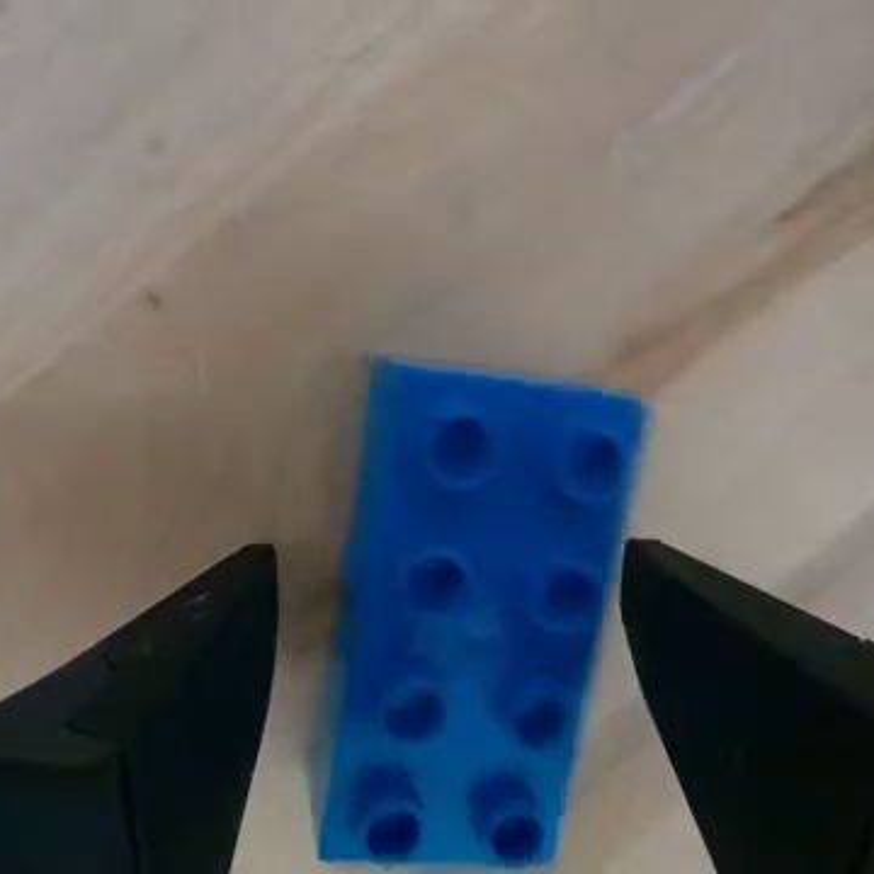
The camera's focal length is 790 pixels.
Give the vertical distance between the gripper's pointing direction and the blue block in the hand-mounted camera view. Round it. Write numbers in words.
Two centimetres up
